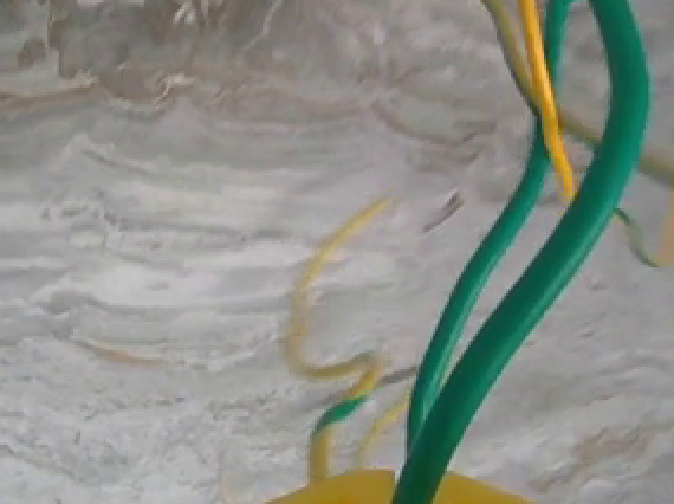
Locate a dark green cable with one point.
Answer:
[528,280]

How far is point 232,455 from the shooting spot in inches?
11.61

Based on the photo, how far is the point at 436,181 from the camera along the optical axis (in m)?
0.352

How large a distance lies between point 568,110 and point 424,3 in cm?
8.7

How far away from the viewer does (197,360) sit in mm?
290

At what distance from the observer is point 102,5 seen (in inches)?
11.06

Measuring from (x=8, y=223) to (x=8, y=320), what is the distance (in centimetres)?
2.7

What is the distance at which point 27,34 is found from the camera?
0.877 ft

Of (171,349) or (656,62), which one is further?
(656,62)

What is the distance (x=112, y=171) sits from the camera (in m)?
0.279

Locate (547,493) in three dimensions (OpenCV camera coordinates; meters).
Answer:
(0.083, 0.095, 0.371)

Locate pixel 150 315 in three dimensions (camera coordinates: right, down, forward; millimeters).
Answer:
(-55, 19, 283)

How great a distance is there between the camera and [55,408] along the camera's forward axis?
0.265m

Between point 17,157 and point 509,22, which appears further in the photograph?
point 509,22

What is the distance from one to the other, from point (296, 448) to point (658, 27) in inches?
10.96

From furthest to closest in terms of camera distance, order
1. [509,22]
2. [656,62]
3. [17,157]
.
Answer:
1. [656,62]
2. [509,22]
3. [17,157]

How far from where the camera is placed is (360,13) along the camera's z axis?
0.337 meters

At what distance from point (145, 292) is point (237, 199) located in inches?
1.69
